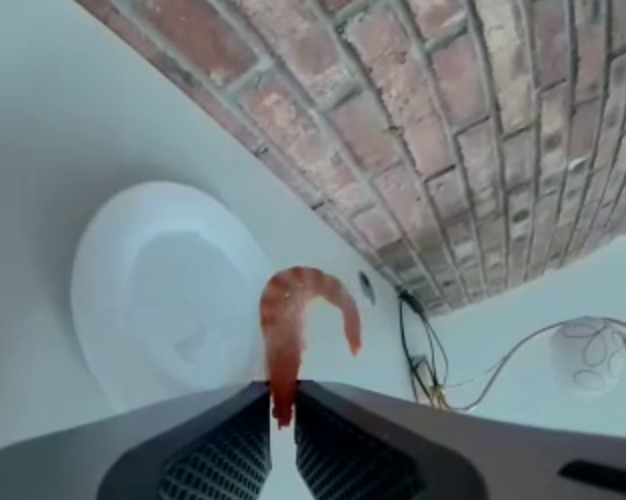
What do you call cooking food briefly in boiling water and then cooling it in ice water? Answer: Blanching
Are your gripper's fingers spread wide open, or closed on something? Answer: Closed on something
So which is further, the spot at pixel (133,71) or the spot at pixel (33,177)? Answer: spot at pixel (133,71)
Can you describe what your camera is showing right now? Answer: My gripper is holding a curled, orange-red shrimp-like item above a pale surface with a white plate, beside a brick wall and some loose cables.
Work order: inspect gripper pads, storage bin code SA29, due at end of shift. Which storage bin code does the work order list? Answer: The work order lists storage bin code SA29.
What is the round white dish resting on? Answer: A pale, flat surface
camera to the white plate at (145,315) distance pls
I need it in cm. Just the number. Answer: 13.5
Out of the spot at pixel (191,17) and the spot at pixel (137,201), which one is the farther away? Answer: spot at pixel (191,17)
